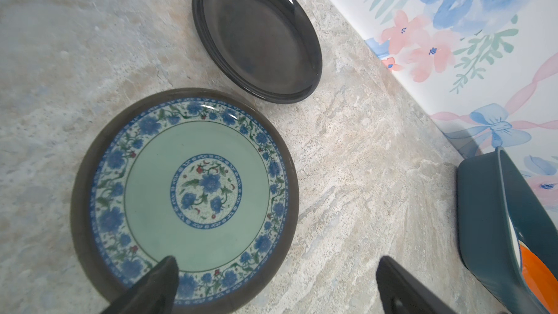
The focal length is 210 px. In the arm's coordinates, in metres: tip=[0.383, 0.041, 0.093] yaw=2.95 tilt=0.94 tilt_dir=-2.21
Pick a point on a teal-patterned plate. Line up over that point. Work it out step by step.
Teal-patterned plate: pixel (197, 188)
Spot straight below the gripper: (223, 252)
Offset right in the picture ≈ -0.025 m
Offset up in the picture ≈ 0.043 m
Picture right, in the arm's axes = (cos(yaw), sin(yaw)) = (cos(2.95), sin(2.95)) = (-0.982, 0.190)
Picture up, in the arm's axes = (-sin(yaw), cos(yaw)) = (-0.190, -0.982)
Move = offset right * picture right + offset up * picture up = -0.025 * (-0.982, 0.190) + 0.043 * (-0.190, -0.982) = (0.016, -0.047) m
Goal = tip + move = (0.383, 0.041) + (0.016, -0.047) = (0.399, -0.006) m
Distance to move = sqrt(0.016^2 + (-0.047)^2) = 0.050 m
Lined up before moving (within 0.02 m)? 0.050 >= 0.02, so no
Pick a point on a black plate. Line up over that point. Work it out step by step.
Black plate: pixel (258, 31)
Spot straight below the gripper: (223, 252)
Offset right in the picture ≈ 0.015 m
Offset up in the picture ≈ 0.205 m
Picture right, in the arm's axes = (cos(yaw), sin(yaw)) = (cos(2.95), sin(2.95)) = (-0.982, 0.190)
Picture up, in the arm's axes = (-sin(yaw), cos(yaw)) = (-0.190, -0.982)
Move = offset right * picture right + offset up * picture up = 0.015 * (-0.982, 0.190) + 0.205 * (-0.190, -0.982) = (-0.054, -0.198) m
Goal = tip + move = (0.383, 0.041) + (-0.054, -0.198) = (0.329, -0.157) m
Distance to move = sqrt((-0.054)^2 + (-0.198)^2) = 0.205 m
Lined up before moving (within 0.02 m)? 0.205 >= 0.02, so no
